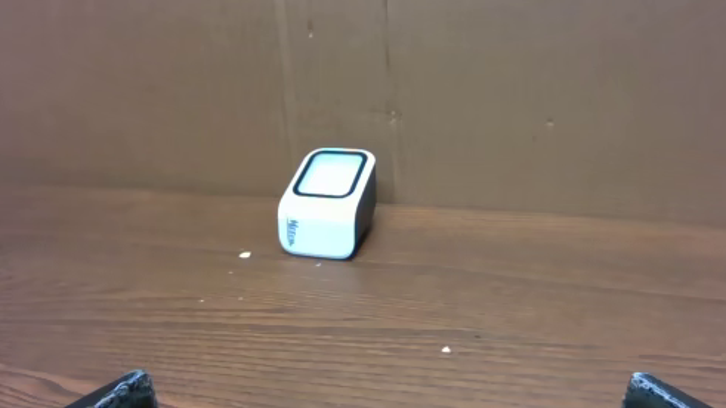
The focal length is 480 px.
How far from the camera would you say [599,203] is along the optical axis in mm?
574

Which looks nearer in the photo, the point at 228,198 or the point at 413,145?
the point at 413,145

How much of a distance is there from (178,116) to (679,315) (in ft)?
2.220

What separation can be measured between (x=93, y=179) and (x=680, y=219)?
88.0cm

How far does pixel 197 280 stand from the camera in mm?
507

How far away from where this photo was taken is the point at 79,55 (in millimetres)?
743

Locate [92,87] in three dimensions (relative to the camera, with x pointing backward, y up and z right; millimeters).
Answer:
(-760, 178, -415)

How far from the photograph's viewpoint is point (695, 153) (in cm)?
51.9

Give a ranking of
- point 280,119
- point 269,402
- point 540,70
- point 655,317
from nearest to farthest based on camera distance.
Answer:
1. point 269,402
2. point 655,317
3. point 540,70
4. point 280,119

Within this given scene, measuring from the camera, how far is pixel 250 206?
0.685m

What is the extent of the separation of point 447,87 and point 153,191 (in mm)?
486

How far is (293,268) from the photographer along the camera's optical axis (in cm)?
51.6

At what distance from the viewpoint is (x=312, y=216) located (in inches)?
20.32

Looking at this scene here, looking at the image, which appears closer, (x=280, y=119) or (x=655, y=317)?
(x=655, y=317)

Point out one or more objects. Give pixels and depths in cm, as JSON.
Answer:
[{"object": "cardboard backdrop", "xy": [510, 79], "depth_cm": 55.6}]

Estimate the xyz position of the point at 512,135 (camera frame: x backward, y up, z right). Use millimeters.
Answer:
(-579, 84, 182)

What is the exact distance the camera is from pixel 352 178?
1.780 feet

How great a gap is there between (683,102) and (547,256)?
22.5 cm
